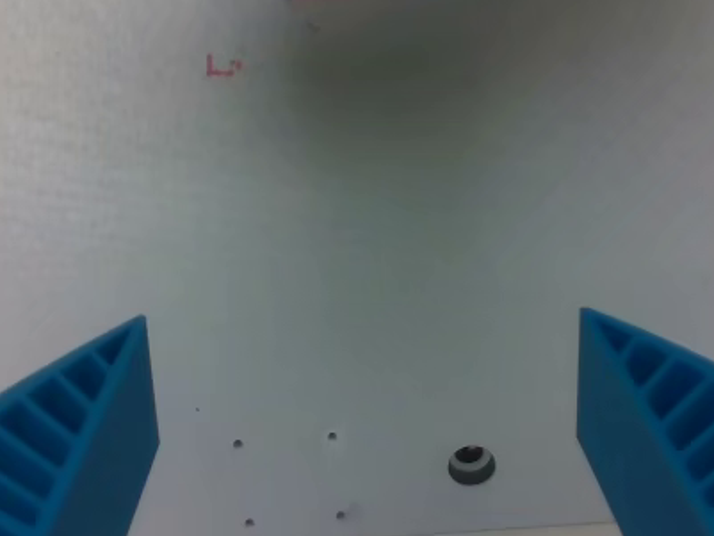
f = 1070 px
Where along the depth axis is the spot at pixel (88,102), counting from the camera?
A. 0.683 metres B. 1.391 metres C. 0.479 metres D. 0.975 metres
C.
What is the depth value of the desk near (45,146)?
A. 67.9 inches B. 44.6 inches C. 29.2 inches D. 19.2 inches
D.
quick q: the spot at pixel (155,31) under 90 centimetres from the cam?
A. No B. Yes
B.
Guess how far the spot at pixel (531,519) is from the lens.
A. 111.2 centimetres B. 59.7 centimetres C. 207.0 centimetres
B.
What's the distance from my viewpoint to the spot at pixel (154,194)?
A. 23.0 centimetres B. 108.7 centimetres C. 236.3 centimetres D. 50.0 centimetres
D.
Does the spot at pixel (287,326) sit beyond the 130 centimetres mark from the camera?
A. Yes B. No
B.
